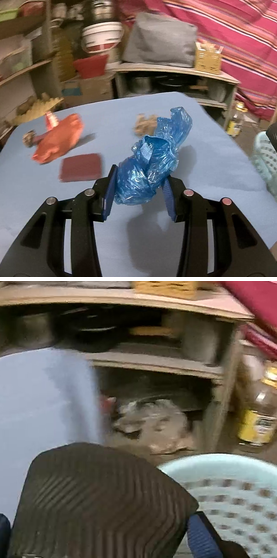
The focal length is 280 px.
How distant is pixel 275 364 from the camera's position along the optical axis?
1013mm

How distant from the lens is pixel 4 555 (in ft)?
0.28

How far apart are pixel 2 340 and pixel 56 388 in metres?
0.58

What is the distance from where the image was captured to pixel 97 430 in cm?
37.9

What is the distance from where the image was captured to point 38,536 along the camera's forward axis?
0.280 feet

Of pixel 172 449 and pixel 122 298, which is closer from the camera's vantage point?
pixel 122 298

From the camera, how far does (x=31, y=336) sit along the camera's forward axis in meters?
0.81

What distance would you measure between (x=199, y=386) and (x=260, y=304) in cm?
40.7

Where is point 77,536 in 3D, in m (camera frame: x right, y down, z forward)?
(-0.020, 0.040, 0.087)

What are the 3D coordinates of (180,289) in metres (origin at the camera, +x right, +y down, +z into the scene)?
(0.111, -0.319, 0.625)

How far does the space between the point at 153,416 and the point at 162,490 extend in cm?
81.1

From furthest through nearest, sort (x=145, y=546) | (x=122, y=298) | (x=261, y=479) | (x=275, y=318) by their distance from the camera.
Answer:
(x=275, y=318) > (x=122, y=298) > (x=261, y=479) > (x=145, y=546)

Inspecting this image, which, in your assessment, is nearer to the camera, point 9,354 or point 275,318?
point 9,354

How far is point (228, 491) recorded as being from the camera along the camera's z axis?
28.6 centimetres

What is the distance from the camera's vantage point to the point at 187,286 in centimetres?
61.7

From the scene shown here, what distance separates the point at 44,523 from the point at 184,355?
783mm

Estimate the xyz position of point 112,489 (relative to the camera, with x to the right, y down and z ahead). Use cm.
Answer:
(-1.0, 2.8, 10.9)

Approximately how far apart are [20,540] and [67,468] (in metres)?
0.04

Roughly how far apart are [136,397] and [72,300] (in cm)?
42.1

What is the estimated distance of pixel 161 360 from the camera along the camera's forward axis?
2.598 feet

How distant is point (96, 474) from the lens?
114 millimetres

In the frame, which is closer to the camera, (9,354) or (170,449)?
(9,354)

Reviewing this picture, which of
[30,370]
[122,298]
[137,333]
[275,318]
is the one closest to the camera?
[30,370]
